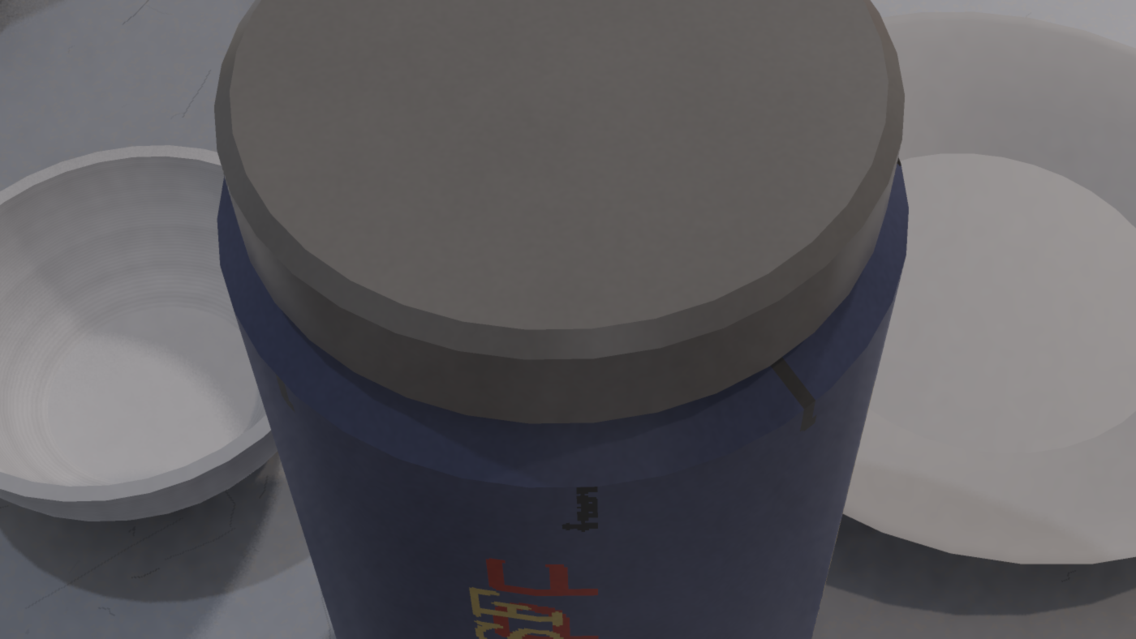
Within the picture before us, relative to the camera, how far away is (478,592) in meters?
0.18

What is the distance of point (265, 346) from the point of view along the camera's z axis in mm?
170

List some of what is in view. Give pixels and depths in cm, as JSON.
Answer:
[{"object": "bowl", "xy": [122, 340], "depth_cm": 32.4}]

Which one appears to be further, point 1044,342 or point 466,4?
point 1044,342

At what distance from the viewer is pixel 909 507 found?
28.4cm

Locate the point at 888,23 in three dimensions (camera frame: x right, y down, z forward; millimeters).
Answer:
(72, -67, 356)

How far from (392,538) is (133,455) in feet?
0.47

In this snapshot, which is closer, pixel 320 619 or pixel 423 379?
pixel 423 379

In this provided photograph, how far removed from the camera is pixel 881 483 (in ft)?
0.95

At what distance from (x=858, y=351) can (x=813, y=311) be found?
0.01 meters

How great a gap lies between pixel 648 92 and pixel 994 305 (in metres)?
0.18

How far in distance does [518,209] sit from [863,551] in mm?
162

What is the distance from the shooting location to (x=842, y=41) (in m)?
0.17

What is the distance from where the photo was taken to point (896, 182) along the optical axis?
182 mm

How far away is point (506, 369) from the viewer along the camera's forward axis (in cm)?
14.9

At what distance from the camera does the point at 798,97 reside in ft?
0.54

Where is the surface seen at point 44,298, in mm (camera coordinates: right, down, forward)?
(-106, -4, 321)

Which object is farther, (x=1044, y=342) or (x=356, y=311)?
(x=1044, y=342)
